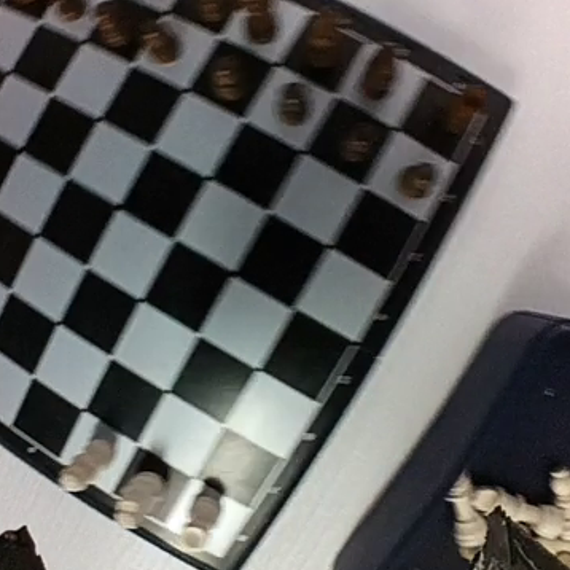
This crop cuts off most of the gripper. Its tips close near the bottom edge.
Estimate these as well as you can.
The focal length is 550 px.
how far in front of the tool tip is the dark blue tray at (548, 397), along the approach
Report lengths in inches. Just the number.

5.5

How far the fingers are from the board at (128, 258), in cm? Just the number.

18.2

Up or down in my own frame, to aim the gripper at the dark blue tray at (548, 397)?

down

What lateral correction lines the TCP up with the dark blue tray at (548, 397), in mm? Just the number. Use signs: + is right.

+152

